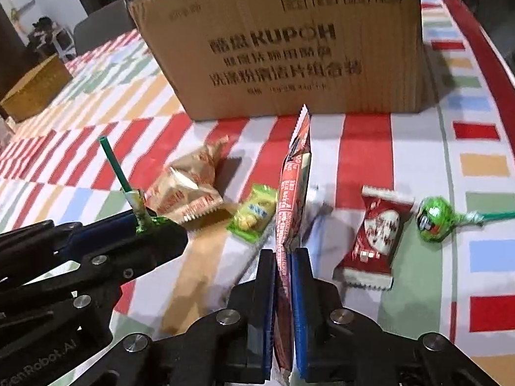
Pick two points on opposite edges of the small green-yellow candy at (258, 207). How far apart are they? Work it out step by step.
True size ≈ 4.3 cm
Opposite edges: (239, 238), (271, 187)
Apparent size = √((271 − 239)² + (238 − 187)²) = 60 px
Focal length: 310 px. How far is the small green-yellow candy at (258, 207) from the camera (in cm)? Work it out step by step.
Depth = focal length × true size ÷ apparent size = 310 × 4.3 ÷ 60 = 22.2 cm
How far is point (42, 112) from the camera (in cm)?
60.0
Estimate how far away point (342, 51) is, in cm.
20.8
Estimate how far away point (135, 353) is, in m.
0.06
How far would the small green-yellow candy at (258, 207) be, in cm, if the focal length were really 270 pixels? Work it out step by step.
Depth = focal length × true size ÷ apparent size = 270 × 4.3 ÷ 60 = 19.4 cm
